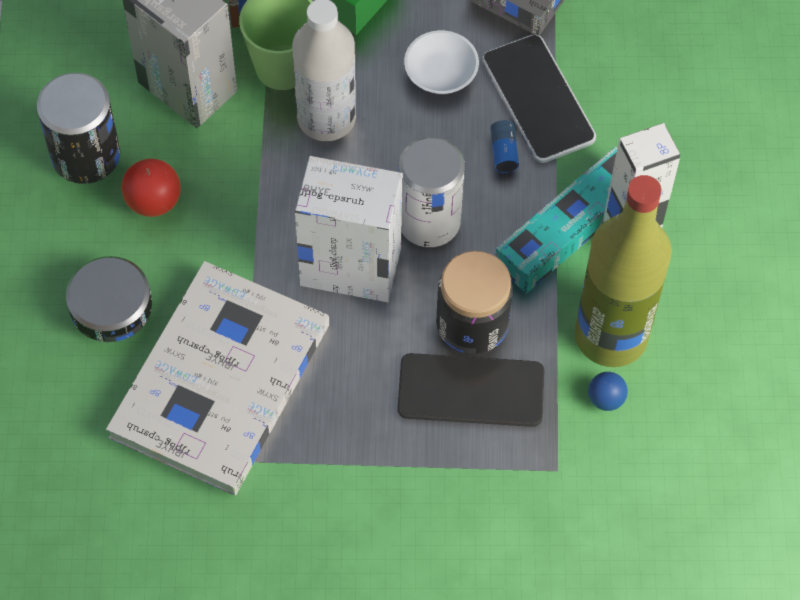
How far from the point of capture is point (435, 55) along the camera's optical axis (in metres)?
2.309

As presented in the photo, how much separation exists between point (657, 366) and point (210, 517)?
478 millimetres

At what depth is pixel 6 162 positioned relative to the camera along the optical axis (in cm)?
224.9

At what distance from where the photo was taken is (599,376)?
2106 millimetres

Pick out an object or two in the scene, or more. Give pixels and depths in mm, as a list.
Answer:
- box (349, 228): 2051 mm
- can (79, 128): 2141 mm

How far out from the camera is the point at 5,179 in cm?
224.0

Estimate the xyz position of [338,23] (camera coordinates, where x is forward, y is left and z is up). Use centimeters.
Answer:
(212.8, 6.2, 27.9)

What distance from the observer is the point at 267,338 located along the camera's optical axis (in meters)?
2.134

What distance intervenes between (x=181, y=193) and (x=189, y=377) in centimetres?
22.6

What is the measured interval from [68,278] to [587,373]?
0.544m

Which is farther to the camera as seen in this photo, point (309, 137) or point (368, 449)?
point (309, 137)

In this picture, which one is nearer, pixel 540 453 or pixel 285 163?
pixel 540 453

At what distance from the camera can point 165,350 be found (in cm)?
212.7

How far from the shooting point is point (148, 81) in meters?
2.269

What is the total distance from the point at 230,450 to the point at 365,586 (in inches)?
7.45

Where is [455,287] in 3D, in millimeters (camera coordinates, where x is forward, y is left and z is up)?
(2079, -55, 12)

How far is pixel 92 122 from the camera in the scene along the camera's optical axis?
214.5 cm
